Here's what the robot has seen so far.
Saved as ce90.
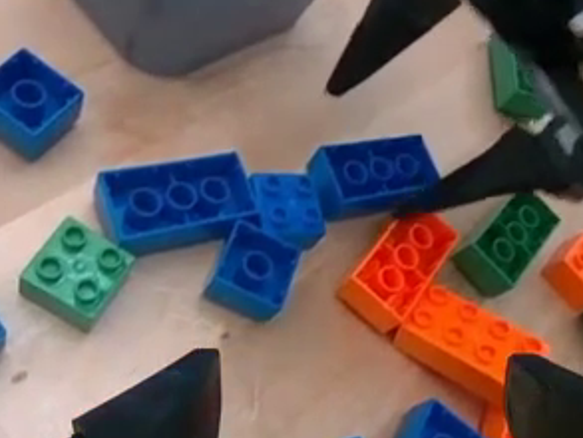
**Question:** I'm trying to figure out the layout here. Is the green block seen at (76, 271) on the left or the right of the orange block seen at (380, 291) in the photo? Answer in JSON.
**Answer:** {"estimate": "left"}

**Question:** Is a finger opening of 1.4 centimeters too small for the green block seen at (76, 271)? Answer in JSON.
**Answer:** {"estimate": true}

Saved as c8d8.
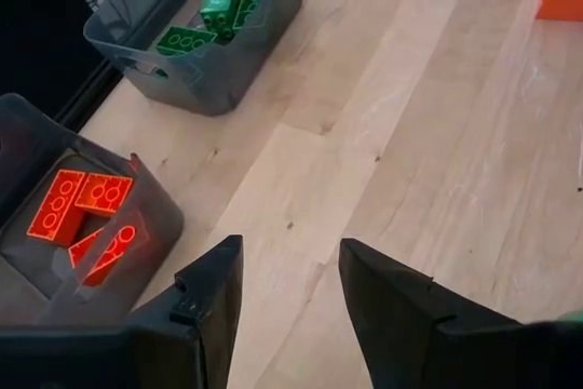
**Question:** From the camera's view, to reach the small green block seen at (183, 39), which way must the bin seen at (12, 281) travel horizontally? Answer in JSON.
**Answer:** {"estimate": "right"}

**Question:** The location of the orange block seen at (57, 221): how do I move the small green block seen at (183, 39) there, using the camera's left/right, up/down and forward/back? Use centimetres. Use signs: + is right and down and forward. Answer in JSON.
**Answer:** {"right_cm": -9.2, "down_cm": 17.8, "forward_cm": -5.8}

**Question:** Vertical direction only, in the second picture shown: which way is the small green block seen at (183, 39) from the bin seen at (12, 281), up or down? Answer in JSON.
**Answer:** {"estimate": "up"}

